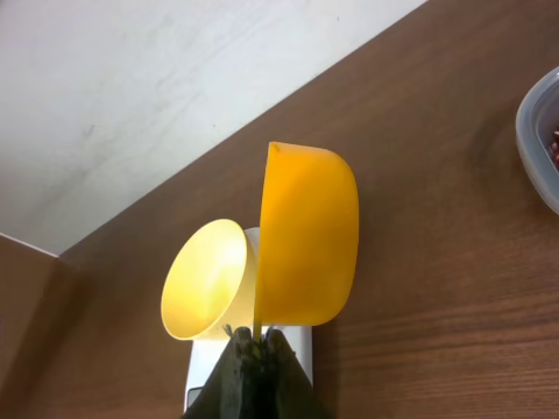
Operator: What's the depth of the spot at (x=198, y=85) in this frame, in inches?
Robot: 23.1 inches
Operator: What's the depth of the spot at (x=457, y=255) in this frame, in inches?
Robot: 11.5 inches
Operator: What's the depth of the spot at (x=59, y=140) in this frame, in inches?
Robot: 26.9 inches
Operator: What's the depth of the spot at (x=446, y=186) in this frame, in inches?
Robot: 12.9 inches
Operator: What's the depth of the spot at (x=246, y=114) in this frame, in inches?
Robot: 24.9 inches
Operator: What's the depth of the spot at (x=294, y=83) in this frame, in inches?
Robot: 22.9 inches
